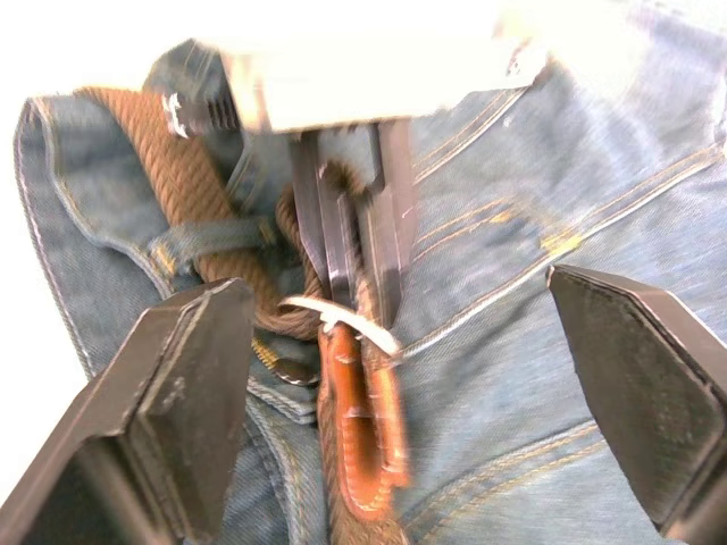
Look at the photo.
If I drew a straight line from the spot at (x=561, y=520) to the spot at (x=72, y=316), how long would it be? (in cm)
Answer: 19.3 centimetres
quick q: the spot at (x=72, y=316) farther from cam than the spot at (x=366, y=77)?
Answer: yes
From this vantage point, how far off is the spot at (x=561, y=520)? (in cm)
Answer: 15.6 centimetres
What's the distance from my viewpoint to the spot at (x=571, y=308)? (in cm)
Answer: 9.5 centimetres
